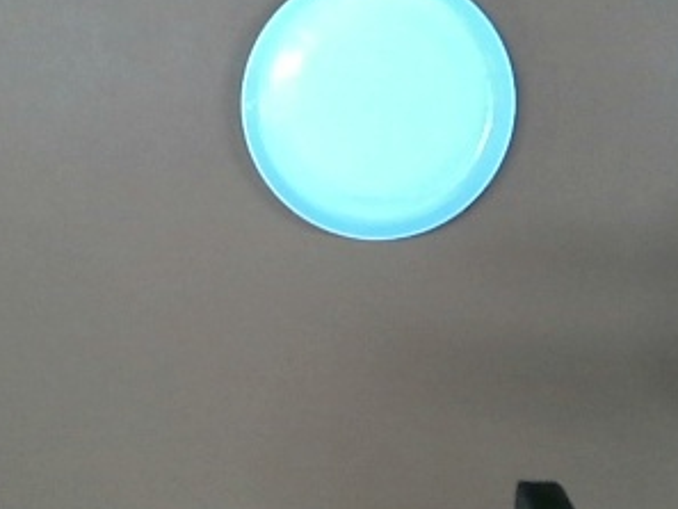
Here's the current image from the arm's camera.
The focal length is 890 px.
distance camera the point at (131,97)
Roughly is fine.
Answer: 62 cm.
Tell me how far into the scene the point at (354,411) sits, measured from the camera. Roughly is fine.
Answer: 65 cm.
So how far is the point at (469,243) from the point at (482,448)? Roughly is fine.
Answer: 15 cm.
Quick check: how far is the point at (284,418) from the point at (131,97)? Roughly is fine.
Answer: 26 cm.
What's the depth of the point at (606,320) in this frame? Roughly is fine.
Answer: 63 cm.
The point at (606,320) from the point at (354,411), distance? Roughly is fine.
Answer: 19 cm.
Depth reading at the point at (482,448)? Roughly is fine.
Answer: 65 cm.
